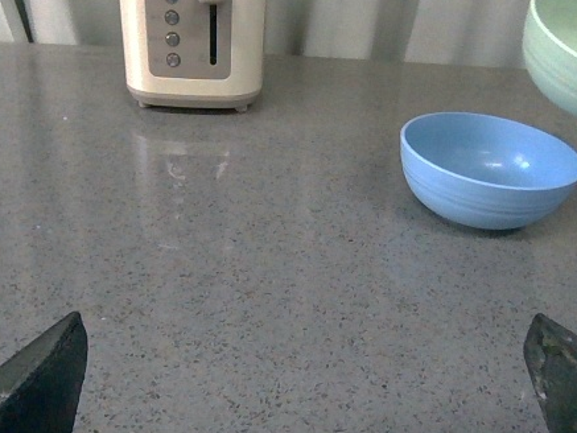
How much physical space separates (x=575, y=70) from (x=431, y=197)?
0.125 metres

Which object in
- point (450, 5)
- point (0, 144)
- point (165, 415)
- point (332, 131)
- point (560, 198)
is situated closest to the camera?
point (165, 415)

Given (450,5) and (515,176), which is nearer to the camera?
(515,176)

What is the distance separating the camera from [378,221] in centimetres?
41.8

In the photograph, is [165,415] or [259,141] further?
[259,141]

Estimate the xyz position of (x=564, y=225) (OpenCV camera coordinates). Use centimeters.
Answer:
(21.9, 0.7, 43.3)

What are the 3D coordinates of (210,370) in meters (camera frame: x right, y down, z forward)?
(-0.042, 0.082, 0.277)

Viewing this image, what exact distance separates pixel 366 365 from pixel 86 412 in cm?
14.7

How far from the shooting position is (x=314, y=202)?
436 millimetres

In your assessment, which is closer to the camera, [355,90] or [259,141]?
[259,141]

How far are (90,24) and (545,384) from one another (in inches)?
32.97

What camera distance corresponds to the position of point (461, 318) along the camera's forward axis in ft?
1.081

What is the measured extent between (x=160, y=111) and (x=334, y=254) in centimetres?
31.3

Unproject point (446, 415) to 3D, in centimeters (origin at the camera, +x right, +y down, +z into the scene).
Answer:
(7.9, 9.9, 26.7)

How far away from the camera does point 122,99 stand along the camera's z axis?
0.615m

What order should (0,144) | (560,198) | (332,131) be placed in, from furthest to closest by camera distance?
(332,131) > (0,144) > (560,198)

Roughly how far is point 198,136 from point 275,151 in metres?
0.082

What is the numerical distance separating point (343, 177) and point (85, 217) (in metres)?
0.225

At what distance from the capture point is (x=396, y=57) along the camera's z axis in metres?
0.824

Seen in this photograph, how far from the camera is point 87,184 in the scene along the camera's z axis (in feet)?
1.436

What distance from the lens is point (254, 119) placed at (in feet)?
1.926

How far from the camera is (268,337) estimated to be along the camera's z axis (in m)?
0.302

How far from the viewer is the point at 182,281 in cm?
33.7
